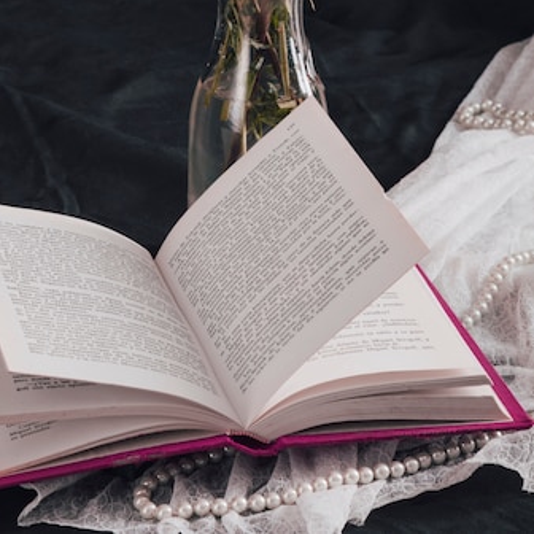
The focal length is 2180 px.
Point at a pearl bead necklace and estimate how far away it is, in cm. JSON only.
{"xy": [293, 491], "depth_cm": 103.3}
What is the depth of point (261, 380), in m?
1.014
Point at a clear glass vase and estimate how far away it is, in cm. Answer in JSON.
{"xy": [251, 46], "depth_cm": 114.3}
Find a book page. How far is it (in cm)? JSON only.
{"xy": [285, 255], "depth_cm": 105.8}
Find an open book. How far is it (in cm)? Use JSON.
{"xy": [194, 325], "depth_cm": 108.3}
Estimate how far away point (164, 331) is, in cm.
105.5
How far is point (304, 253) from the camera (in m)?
1.050
